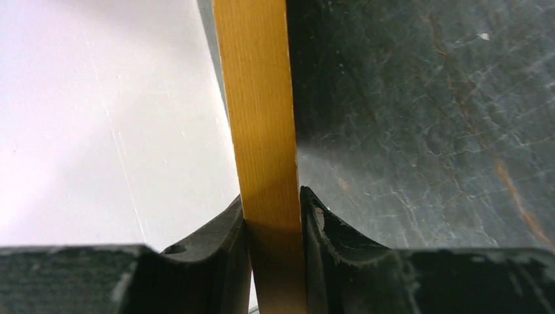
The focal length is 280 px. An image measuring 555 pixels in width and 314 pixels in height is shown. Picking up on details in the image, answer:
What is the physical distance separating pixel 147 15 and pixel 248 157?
66.4cm

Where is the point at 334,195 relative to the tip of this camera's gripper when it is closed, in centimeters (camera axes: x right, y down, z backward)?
(6.7, 2.8, -20.5)

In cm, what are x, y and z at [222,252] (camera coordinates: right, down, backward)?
(-1.5, 2.4, -7.1)

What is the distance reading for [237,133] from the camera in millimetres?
91

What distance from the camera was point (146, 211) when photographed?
0.603 metres

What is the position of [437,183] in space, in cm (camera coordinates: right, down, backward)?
(12.4, 2.0, -22.4)

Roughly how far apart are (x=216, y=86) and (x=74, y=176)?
0.347 meters

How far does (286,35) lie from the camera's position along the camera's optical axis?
8.2 cm

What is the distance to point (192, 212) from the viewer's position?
25.20 inches

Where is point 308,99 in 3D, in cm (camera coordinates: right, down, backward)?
(3.3, -7.2, -34.9)

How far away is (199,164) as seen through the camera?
2.125 feet

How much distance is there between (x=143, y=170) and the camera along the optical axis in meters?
0.602

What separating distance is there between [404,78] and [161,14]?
0.594m

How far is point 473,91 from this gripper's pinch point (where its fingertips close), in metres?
0.146

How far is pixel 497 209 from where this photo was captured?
0.190 meters

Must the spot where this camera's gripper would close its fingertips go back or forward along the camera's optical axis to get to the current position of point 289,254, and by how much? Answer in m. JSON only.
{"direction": "back", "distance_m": 0.042}

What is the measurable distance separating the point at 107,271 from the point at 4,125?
0.682 meters

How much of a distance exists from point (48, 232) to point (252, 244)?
61.7 cm

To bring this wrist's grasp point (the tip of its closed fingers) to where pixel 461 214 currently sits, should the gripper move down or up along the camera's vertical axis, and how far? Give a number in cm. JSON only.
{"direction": "down", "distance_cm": 2.4}

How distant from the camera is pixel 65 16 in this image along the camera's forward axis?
0.550 m

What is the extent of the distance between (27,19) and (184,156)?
14.91 inches

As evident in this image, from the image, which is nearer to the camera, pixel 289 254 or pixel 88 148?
pixel 289 254

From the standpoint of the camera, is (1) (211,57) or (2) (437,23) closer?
(2) (437,23)

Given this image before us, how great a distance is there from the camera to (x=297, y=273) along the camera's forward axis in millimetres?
110

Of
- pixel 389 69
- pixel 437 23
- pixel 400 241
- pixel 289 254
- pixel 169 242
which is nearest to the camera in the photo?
pixel 289 254

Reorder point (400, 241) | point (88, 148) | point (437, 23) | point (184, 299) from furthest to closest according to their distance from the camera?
point (88, 148)
point (400, 241)
point (437, 23)
point (184, 299)
